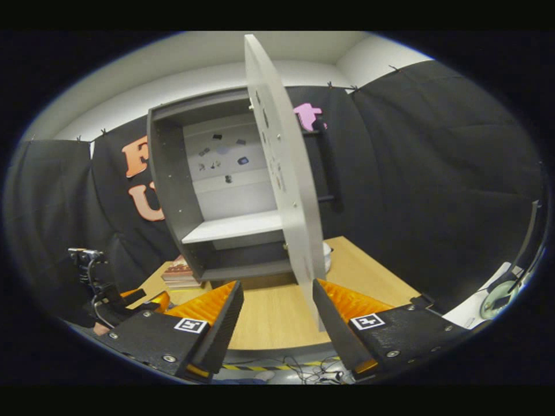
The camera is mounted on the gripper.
Looking at this photo, what's the depth of the spot at pixel x=126, y=154 (cm)? Just the number. 96.5
Camera distance of the spot at pixel x=388, y=231 (cm)? Just the number. 119.2
Looking at this photo, what's the depth of the spot at pixel x=217, y=81 (cm)? Just the number. 106.9
Camera-wise, the spot at pixel x=313, y=332 or the spot at pixel x=269, y=308, which is closer? spot at pixel x=313, y=332
At what distance from the camera does the spot at pixel x=331, y=169 appear (cm)? Just the number. 116.5
What's the camera depth reading for the spot at pixel x=131, y=174 (cm)? Just the number. 100.2
Can you measure the spot at pixel x=331, y=169 to the spot at pixel x=388, y=231 (cm)? Just the number. 68.3
